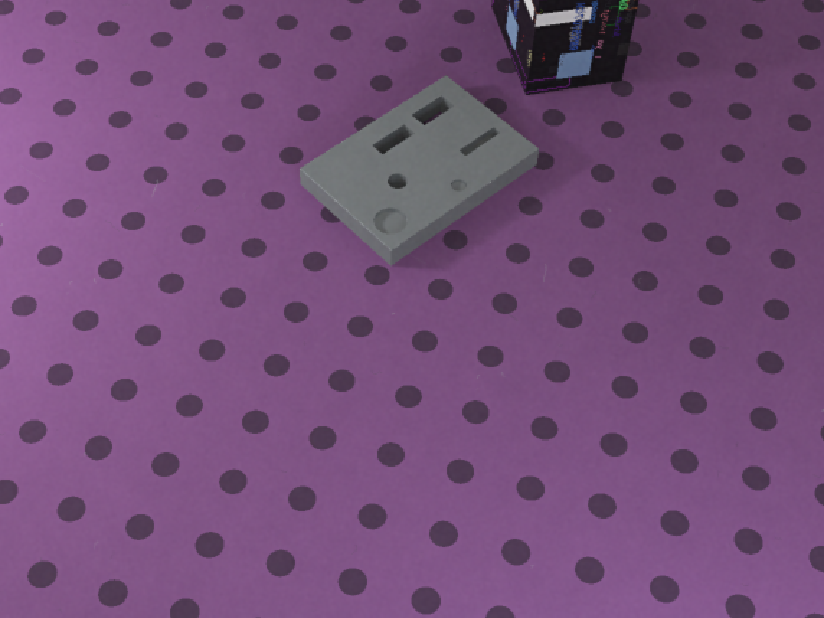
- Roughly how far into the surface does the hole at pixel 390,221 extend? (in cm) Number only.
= 0.4
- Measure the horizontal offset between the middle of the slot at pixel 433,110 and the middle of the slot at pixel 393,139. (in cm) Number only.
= 4.6
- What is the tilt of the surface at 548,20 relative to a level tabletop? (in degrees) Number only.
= 90
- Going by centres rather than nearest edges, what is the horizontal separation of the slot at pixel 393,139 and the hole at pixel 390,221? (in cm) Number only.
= 8.5
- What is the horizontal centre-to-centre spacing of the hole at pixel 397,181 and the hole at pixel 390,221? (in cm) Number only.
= 4.1
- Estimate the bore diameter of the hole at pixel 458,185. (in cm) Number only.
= 1.2
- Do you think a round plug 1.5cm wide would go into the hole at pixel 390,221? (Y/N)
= Y
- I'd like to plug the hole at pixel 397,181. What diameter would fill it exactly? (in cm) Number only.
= 1.6
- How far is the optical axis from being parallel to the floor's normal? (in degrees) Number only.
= 36
